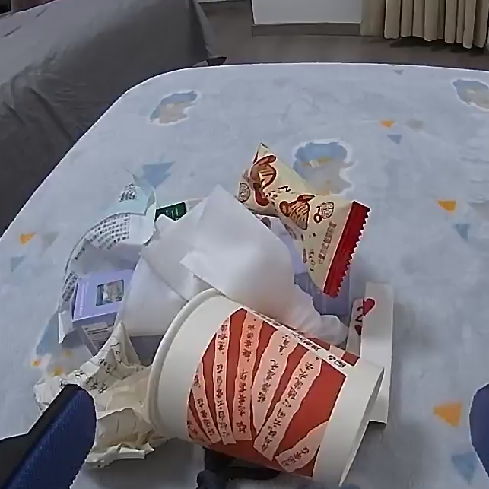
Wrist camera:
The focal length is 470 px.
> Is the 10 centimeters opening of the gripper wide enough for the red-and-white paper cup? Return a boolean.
true
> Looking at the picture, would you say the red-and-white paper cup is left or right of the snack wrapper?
left
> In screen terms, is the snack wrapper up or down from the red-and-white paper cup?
up
